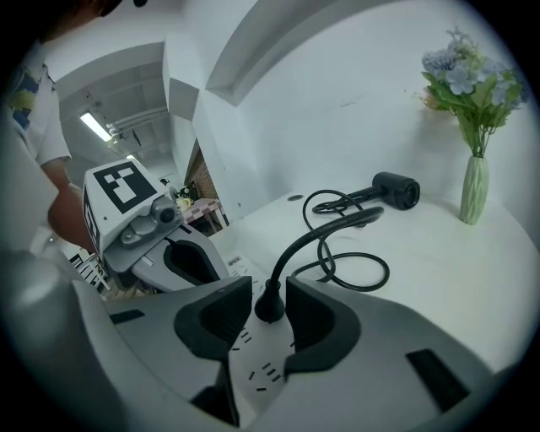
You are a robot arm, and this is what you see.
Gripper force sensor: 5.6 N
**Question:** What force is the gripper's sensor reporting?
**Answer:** The gripper's force sensor reports 5.6 N.

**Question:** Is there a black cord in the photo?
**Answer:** Yes, there is.

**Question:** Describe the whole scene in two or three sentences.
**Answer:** A gripper with dark fingertips is at a black plug on a white power strip, with a hair dryer and its cord lying on a white table. A pale green vase of flowers stands to the right, against a white wall. On the left, a second gripper-like device carries a black-and-white square marker, and part of a person is visible.

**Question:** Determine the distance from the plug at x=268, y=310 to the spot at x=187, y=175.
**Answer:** 3727 millimeters.

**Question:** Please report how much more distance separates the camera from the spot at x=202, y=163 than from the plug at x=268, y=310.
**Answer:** 1621 millimeters.

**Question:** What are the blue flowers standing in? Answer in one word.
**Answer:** Vase

